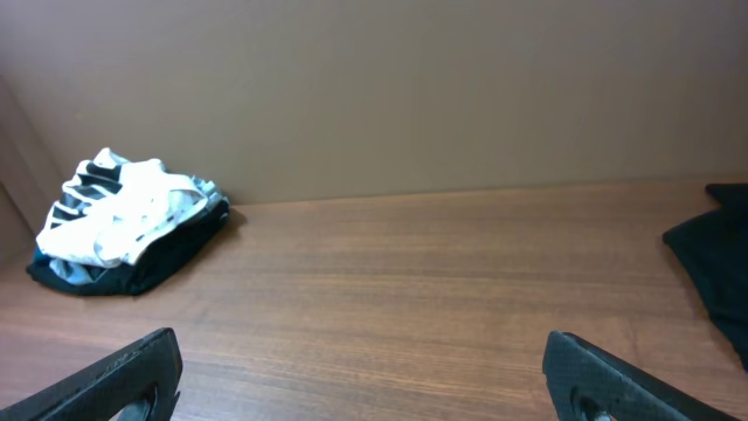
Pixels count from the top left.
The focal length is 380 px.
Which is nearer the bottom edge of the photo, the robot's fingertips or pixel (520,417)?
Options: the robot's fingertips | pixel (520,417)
pixel (520,417)
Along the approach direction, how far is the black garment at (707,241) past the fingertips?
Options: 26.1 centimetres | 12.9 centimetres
26.1 centimetres
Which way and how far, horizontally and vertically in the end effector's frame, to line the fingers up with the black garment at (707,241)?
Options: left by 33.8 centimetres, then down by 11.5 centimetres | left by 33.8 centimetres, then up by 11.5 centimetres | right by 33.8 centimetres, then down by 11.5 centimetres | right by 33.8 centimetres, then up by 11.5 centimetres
right by 33.8 centimetres, then down by 11.5 centimetres
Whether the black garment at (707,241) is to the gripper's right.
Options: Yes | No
Yes
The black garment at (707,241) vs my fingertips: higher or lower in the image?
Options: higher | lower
higher
